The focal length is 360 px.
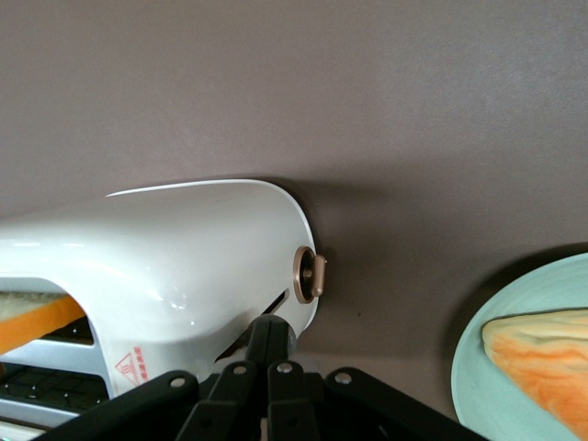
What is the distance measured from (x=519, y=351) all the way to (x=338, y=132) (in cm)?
18.7

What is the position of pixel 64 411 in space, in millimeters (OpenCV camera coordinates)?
(-128, 104, 192)

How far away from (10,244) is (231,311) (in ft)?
0.367

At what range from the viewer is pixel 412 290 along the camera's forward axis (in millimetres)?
268

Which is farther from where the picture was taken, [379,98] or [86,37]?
[86,37]

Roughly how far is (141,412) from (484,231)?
0.230 meters

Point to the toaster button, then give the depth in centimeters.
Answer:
(316, 275), 24.6 centimeters

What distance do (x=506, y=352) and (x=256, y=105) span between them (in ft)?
0.810

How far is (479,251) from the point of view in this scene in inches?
9.69

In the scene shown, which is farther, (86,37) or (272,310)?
(86,37)

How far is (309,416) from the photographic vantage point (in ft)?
0.265

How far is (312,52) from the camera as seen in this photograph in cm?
25.4

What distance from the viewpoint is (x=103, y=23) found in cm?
30.7

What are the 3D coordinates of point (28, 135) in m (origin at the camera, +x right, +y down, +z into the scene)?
(-0.282, -0.090, 0.368)

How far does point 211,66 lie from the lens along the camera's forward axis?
0.282 m

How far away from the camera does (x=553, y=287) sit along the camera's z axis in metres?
0.231

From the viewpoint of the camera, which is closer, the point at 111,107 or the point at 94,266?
the point at 94,266

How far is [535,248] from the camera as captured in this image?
234 mm
